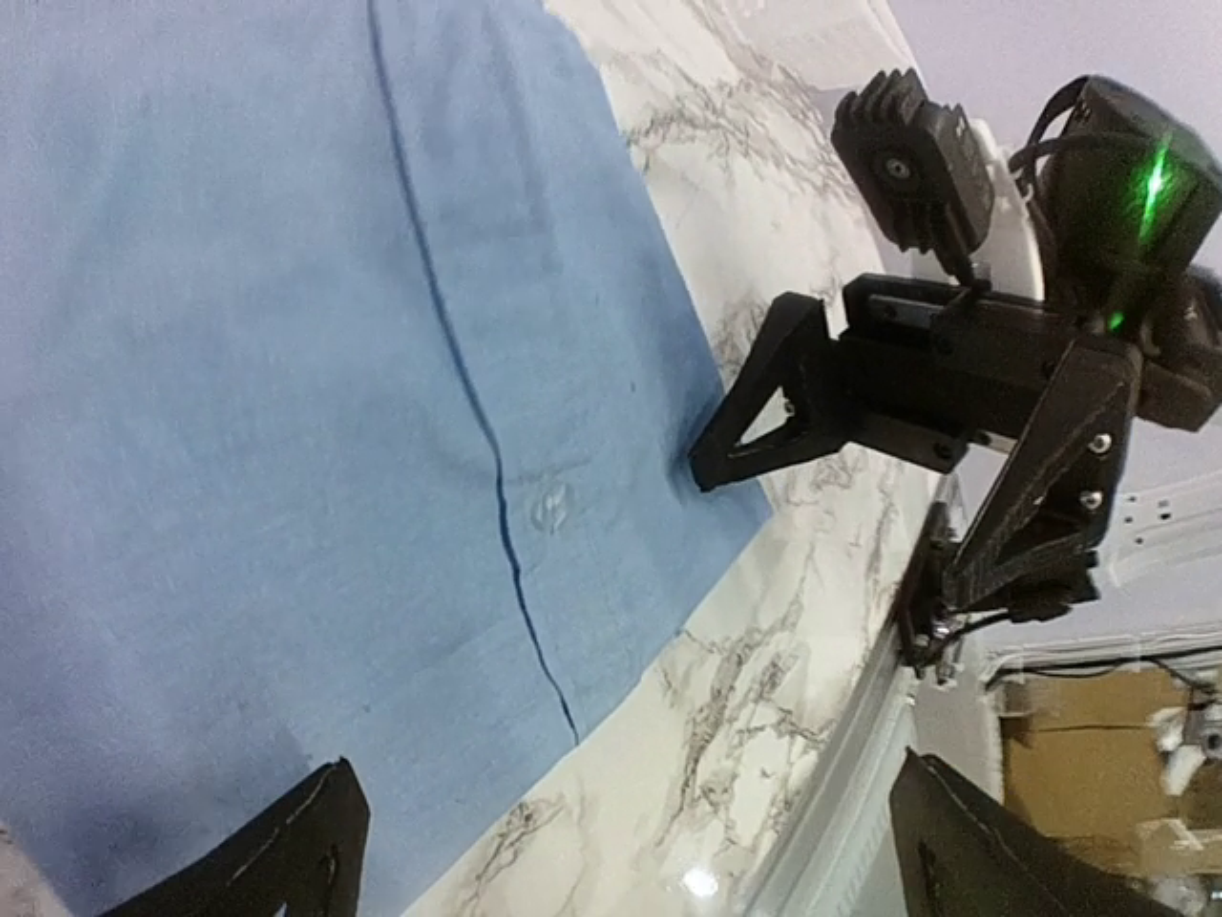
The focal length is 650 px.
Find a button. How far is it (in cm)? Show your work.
Pixel: (548, 514)
Opposite edges: (540, 530), (564, 482)
Span in pixels = √((564 − 540)² + (530 − 482)²) = 54 px
True span ≈ 1.6 cm
Distance from the camera = focal length × true span / span in pixels = 650 × 1.6 / 54 = 19.3 cm
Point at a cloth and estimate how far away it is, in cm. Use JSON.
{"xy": [358, 377], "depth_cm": 14.4}
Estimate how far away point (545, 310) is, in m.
0.193
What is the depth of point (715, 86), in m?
0.355
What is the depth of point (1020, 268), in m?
0.165
